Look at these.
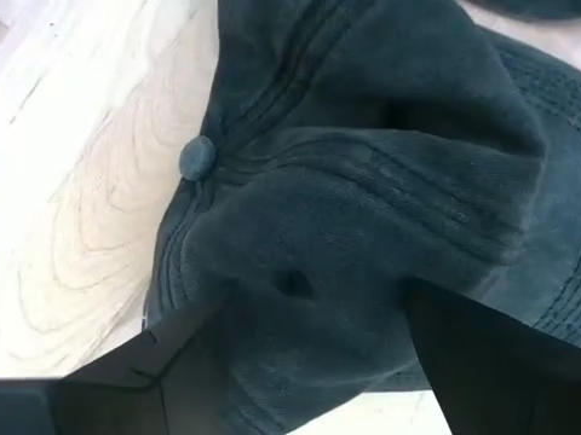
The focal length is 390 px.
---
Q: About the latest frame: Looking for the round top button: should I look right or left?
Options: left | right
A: left
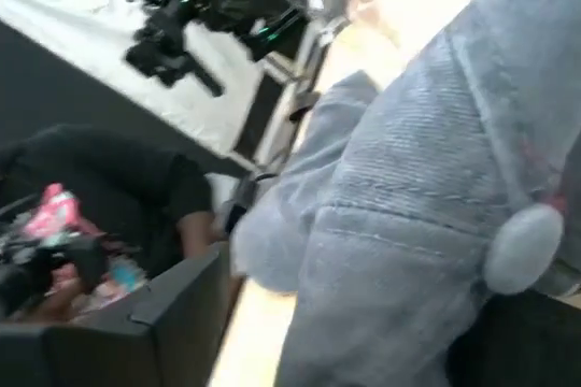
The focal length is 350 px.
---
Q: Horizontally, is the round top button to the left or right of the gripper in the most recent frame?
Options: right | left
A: right
